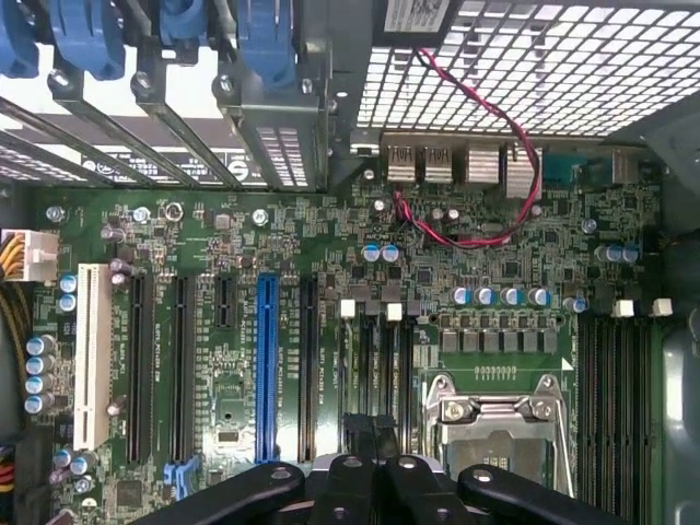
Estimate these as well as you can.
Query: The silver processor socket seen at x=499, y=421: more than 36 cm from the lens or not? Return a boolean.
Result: False
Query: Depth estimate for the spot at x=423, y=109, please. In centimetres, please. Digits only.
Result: 16.2
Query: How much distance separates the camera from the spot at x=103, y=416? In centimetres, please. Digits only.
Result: 20.3
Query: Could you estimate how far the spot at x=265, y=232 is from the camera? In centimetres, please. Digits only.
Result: 21.6
